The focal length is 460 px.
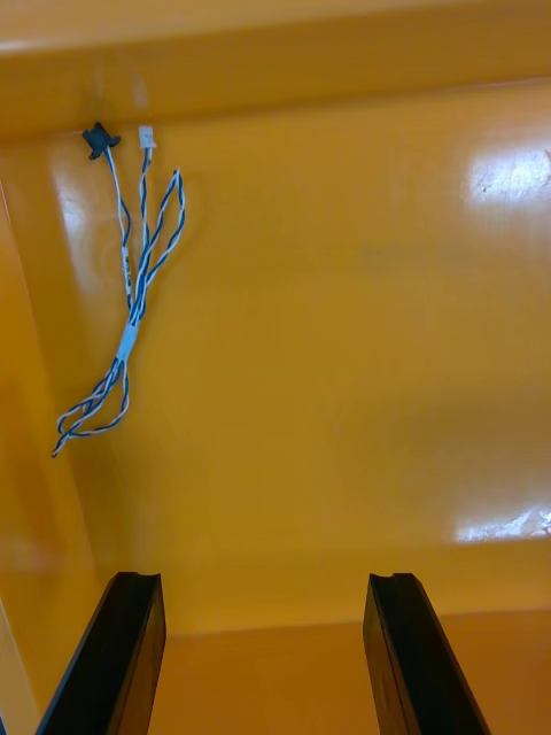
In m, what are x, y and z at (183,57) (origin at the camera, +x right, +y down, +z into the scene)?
(-0.025, -0.095, 0.138)

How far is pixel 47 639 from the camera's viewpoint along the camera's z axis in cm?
20.6

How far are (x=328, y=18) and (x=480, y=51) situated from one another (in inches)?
2.71

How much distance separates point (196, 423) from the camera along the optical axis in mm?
226

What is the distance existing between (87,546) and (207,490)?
0.074 m

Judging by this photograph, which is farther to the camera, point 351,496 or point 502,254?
point 351,496

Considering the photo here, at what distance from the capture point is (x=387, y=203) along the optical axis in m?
0.197

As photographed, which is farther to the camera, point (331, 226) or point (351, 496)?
point (351, 496)

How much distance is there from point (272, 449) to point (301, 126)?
149 mm

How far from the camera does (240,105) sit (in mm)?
184

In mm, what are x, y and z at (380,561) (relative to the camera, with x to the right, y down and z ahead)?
(63, 106, 246)

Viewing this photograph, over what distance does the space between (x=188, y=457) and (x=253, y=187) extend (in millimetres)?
133

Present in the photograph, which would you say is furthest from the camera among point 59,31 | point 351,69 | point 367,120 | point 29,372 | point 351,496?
point 351,496

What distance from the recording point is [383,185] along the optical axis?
0.195 metres

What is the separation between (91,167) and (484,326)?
19.1cm

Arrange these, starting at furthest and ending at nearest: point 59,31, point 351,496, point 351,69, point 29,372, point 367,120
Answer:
point 351,496
point 29,372
point 367,120
point 351,69
point 59,31

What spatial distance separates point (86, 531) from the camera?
0.243m

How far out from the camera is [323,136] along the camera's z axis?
0.190 meters

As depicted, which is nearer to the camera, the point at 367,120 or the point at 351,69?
the point at 351,69

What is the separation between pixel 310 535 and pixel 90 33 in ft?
0.753

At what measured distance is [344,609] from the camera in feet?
0.837

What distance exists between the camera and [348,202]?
0.198 m

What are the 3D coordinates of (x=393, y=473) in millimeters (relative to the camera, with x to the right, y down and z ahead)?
(65, 55, 232)
